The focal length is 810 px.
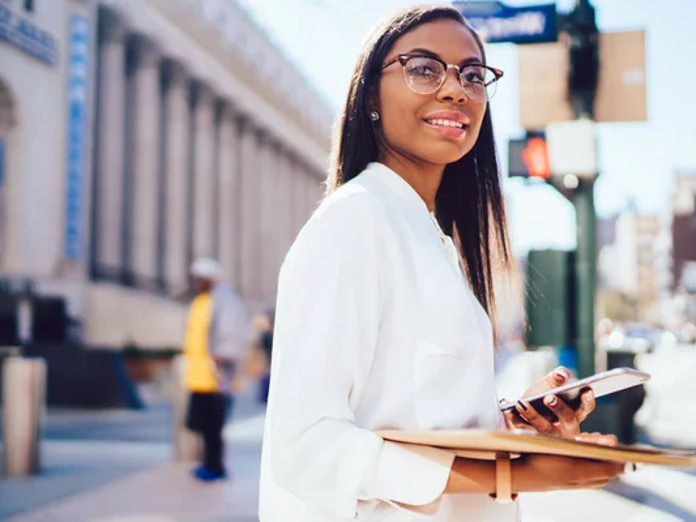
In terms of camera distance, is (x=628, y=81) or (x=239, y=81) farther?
(x=239, y=81)

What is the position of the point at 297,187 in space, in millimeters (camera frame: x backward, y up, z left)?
(-48836, 4433, 3059)

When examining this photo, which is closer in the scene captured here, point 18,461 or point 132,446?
point 18,461

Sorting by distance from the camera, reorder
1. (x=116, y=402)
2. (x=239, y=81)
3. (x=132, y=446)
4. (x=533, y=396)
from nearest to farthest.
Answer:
(x=533, y=396), (x=132, y=446), (x=116, y=402), (x=239, y=81)

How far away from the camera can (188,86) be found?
3289 cm

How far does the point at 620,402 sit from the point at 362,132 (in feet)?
24.3

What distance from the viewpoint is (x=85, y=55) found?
2091cm

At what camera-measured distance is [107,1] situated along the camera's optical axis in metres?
24.3

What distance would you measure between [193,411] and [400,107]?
6509 mm

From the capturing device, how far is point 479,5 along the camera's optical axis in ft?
21.3

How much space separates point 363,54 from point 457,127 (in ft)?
0.76

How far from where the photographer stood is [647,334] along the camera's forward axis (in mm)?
56237

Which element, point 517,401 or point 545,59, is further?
point 545,59

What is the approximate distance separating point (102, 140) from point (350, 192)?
26.4 metres

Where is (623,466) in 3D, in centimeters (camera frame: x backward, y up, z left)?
(-114, -29, -39)

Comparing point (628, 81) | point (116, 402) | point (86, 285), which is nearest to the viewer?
point (628, 81)

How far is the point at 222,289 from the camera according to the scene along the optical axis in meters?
7.64

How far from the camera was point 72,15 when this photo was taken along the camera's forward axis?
20.7 m

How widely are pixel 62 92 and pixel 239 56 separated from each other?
15.2 m

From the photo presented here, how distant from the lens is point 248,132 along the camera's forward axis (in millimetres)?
39707

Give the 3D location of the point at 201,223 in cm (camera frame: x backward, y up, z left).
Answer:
(-3449, 158, 621)

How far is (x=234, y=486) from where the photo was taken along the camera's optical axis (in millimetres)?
7154

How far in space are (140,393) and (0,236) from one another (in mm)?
4873
